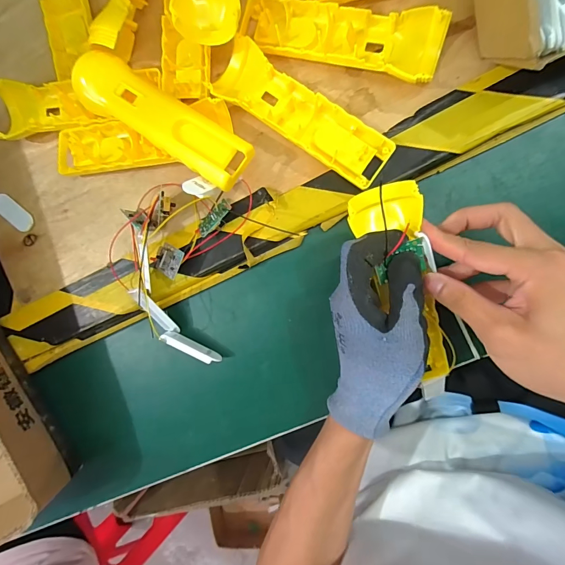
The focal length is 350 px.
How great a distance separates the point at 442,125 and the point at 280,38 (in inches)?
5.99

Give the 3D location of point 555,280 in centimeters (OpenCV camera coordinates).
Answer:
(15.3, -0.1, 19.6)

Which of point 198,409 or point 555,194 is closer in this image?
point 555,194

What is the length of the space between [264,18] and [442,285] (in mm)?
260

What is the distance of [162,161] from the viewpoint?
0.992 feet

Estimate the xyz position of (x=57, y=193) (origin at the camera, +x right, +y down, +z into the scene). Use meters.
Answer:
(-0.221, -0.088, 0.347)

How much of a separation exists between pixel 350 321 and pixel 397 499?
21.7 cm

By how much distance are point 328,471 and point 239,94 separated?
0.325 m

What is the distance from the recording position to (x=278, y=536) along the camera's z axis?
1.016 feet

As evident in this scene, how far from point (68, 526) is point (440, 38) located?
94.2 cm

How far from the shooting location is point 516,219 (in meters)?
0.234

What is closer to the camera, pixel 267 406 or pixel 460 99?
pixel 460 99

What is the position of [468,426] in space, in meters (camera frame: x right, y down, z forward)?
(0.191, 0.148, 0.362)

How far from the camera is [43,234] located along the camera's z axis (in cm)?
34.9

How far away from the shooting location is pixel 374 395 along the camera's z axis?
25.2 cm

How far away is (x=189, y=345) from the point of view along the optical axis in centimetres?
32.7

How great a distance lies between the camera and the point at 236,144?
27.4cm

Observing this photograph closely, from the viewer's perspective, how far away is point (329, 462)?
0.277 metres

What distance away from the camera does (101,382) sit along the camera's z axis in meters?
0.363

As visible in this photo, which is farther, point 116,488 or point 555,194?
point 116,488

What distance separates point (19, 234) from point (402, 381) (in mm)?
381
